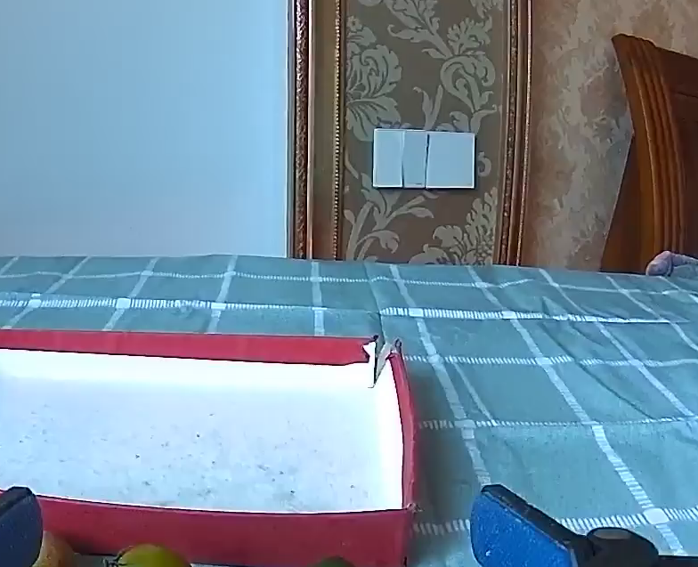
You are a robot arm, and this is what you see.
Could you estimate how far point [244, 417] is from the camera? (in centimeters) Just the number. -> 40.1
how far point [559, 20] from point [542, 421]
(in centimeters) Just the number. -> 92.6
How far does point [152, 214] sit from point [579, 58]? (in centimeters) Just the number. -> 81.2
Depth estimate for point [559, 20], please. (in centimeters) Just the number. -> 110.8
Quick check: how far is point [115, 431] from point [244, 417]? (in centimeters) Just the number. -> 8.0
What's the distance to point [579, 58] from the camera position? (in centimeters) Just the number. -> 114.3
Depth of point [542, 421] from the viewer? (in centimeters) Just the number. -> 42.6
